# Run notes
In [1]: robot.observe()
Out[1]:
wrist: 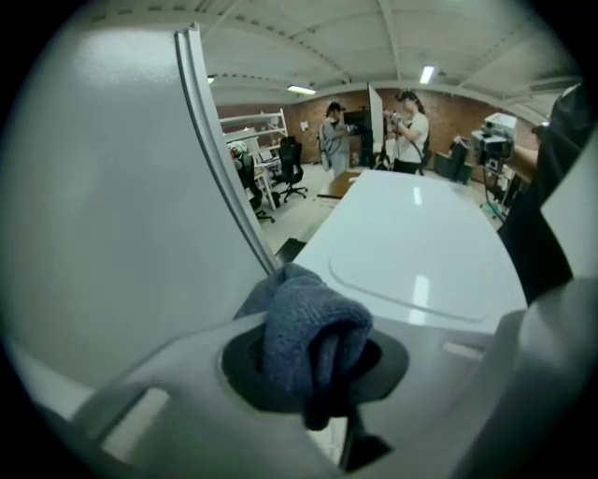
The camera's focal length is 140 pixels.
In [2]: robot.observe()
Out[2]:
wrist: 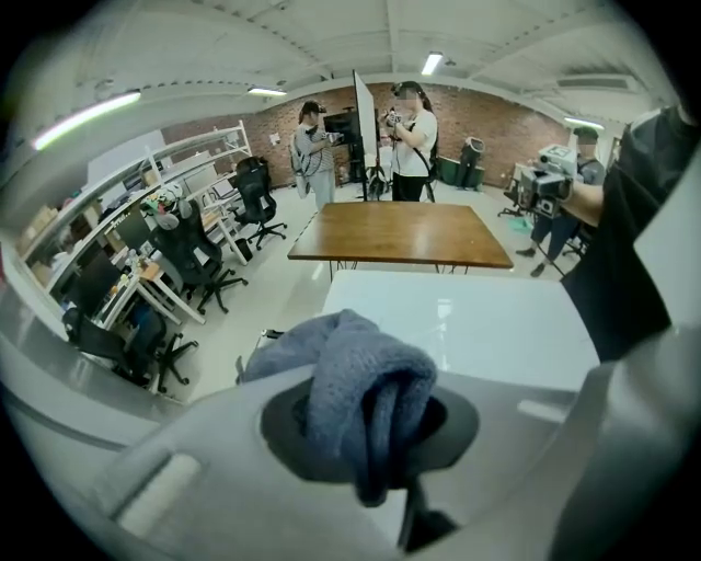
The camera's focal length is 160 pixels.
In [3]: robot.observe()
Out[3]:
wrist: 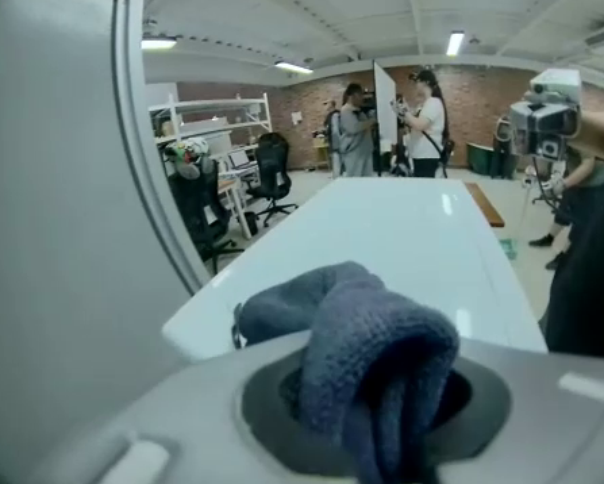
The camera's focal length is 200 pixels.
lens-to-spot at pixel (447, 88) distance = 2.824 m
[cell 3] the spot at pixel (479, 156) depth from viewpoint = 2.799 m
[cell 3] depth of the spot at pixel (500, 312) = 0.098 m
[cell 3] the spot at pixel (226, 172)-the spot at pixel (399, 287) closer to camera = the spot at pixel (399, 287)
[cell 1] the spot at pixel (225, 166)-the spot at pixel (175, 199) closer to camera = the spot at pixel (175, 199)
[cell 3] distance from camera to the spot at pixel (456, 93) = 2.781 m
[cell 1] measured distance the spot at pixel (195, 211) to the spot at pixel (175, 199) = 0.047 m
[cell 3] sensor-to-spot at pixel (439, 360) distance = 0.055 m
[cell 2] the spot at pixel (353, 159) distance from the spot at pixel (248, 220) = 3.076 m
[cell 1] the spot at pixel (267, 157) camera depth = 2.737 m
